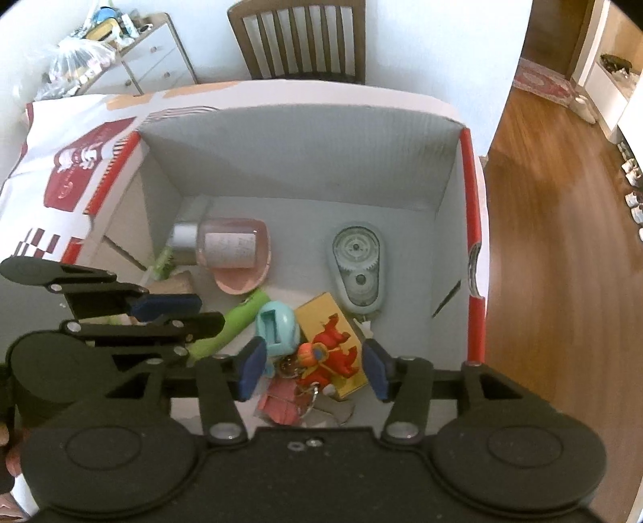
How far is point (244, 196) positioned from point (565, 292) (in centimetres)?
127.9

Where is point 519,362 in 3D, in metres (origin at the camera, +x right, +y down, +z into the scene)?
(0.729, 0.312, 0.855)

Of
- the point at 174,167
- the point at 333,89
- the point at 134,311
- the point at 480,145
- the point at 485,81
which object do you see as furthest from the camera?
the point at 480,145

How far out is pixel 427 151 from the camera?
0.196 m

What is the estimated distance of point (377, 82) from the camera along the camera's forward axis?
937 millimetres

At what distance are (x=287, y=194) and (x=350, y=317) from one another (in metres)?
0.136

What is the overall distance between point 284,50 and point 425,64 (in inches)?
19.91

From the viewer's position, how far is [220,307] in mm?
251

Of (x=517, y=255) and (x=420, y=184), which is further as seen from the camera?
(x=517, y=255)

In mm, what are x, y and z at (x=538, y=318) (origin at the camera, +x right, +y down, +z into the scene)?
(851, 163, 900)

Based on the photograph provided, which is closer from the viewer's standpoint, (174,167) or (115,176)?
(115,176)

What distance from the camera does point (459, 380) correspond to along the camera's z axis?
80 millimetres

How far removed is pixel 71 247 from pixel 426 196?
0.977ft

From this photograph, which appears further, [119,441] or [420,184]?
[420,184]

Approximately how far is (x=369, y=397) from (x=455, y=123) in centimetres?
20.2

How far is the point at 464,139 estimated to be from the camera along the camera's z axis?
163 mm

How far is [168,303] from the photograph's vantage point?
0.576 ft

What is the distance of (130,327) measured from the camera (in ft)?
0.405

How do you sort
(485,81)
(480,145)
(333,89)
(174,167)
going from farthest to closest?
(480,145), (485,81), (333,89), (174,167)

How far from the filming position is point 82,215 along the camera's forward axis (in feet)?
1.128

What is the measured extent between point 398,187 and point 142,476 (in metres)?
0.253

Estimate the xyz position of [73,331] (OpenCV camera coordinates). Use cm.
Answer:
(-10.6, 2.5, 9.8)

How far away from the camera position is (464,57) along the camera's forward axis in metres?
0.717
